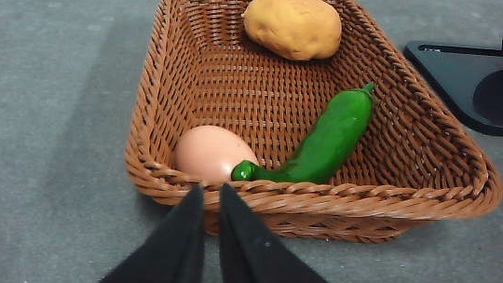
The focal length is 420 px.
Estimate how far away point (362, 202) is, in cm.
20.0
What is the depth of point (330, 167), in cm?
26.1
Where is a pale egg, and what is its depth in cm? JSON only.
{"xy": [214, 154], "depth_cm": 24.1}
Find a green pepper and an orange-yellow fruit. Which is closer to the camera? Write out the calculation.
Green pepper: pixel (321, 141), depth ≈ 27.2 cm
Orange-yellow fruit: pixel (293, 25), depth ≈ 37.7 cm
Compare the depths: 27.2 < 37.7
Closer to the camera: green pepper
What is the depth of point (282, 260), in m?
0.081
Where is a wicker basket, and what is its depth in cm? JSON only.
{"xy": [187, 49], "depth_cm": 39.1}
